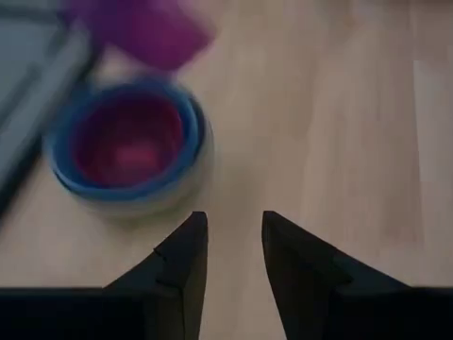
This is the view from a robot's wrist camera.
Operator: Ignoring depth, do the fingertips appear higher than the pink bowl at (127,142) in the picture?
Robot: no
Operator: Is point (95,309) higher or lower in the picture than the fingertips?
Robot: lower
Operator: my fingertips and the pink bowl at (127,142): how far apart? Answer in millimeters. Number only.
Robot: 272
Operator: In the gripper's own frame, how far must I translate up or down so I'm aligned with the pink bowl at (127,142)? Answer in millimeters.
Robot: 32 down
